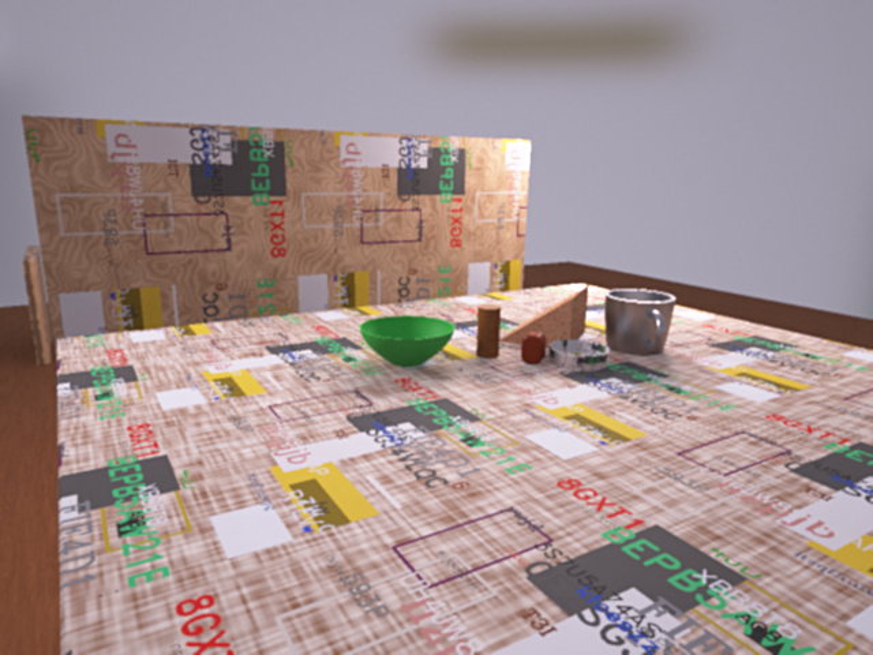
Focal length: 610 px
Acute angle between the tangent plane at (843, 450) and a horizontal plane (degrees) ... 0°
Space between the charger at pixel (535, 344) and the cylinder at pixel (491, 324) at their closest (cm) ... 3 centimetres
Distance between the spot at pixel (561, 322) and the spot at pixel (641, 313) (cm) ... 10 centimetres
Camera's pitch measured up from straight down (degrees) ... 76°
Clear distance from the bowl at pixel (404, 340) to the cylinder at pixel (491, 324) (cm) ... 3 centimetres
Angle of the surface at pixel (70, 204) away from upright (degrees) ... 0°
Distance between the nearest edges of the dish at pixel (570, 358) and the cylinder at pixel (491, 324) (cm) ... 6 centimetres
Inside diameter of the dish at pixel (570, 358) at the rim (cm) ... 7 centimetres
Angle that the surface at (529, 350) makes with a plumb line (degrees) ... 0°
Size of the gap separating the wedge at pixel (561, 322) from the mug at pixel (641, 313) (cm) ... 3 centimetres
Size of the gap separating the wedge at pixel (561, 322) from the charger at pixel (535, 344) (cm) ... 4 centimetres
